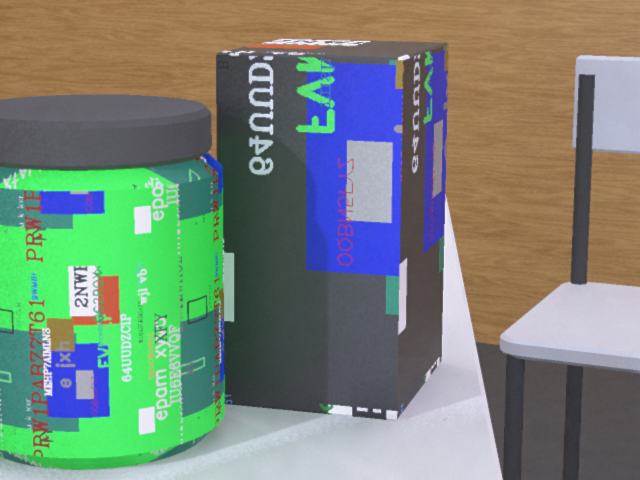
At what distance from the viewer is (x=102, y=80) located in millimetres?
4178

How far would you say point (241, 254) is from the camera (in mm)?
507

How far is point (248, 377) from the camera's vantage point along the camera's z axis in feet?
1.69

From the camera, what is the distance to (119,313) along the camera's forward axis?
0.44m

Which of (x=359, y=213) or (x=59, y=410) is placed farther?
(x=359, y=213)

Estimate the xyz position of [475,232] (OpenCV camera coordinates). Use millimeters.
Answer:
(403, -19, 3809)

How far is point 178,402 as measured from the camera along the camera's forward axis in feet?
1.51

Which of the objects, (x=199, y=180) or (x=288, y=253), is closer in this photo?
(x=199, y=180)

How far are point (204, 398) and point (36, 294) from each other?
0.07 m

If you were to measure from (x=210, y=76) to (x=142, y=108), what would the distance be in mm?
3602

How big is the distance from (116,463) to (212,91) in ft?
11.90

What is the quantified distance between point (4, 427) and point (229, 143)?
0.400ft

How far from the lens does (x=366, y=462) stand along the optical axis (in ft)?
1.52

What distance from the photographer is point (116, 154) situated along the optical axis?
0.44 meters

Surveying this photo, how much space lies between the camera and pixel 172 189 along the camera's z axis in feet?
1.46

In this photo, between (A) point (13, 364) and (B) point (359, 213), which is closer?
(A) point (13, 364)

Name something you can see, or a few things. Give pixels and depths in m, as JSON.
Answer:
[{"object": "box", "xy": [332, 222], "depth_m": 0.496}]

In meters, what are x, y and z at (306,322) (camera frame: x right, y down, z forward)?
(-0.005, 0.028, 0.505)
